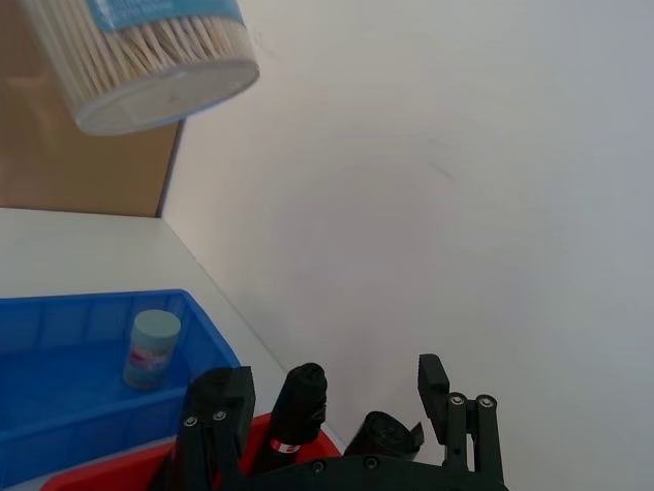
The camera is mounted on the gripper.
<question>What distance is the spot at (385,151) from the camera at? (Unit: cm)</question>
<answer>46.7 centimeters.</answer>
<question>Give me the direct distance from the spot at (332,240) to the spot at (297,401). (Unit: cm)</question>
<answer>23.3 centimeters.</answer>
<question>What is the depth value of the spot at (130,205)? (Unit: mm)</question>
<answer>805 millimeters.</answer>
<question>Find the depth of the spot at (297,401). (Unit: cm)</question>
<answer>33.7 centimeters.</answer>
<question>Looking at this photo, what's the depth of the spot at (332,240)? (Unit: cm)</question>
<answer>52.4 centimeters.</answer>
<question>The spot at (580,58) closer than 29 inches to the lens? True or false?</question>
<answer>True.</answer>
